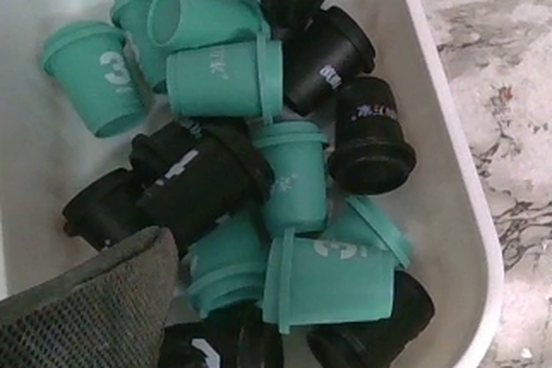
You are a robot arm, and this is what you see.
**Is there more horizontal room between the teal pod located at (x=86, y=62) and the left edge of the photo than between it and the right edge?**
no

**Would it be wrong to deny that the black coffee capsule located at (x=357, y=353) is to the left of the teal pod, from the camera's perspective?**
no

